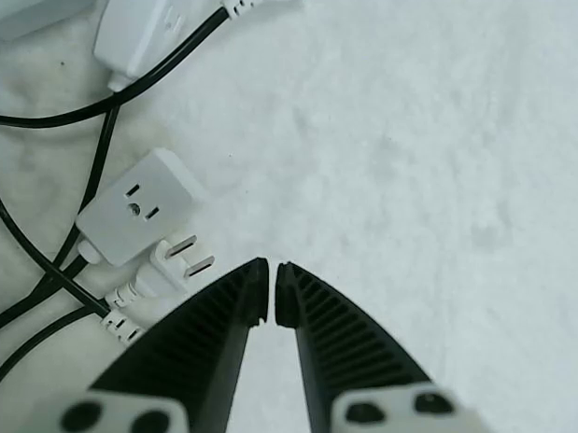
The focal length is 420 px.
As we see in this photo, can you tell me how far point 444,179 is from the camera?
0.20 metres

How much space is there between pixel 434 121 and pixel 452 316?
92 millimetres

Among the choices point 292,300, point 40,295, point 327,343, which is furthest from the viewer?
point 40,295

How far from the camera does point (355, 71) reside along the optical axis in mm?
192

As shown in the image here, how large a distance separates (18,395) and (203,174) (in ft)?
0.45

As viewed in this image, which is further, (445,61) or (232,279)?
(445,61)

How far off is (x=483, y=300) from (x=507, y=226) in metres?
0.04

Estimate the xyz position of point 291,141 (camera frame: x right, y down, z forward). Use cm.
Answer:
(0.1, -3.5, 19.3)

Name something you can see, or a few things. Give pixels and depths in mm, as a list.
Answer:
- flat-bladed plug (170, 260): 184 mm

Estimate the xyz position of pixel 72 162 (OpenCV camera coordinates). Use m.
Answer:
(-0.098, -0.024, 0.192)

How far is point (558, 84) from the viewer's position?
0.19 m

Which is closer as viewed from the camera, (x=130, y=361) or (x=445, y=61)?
(x=130, y=361)

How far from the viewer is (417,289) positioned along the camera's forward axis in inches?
7.80

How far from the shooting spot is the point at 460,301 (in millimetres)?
199

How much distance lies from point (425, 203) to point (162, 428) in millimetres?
159

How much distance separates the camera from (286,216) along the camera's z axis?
19.5 cm

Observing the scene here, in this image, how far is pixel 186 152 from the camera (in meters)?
0.19

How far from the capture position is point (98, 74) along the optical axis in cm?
18.9
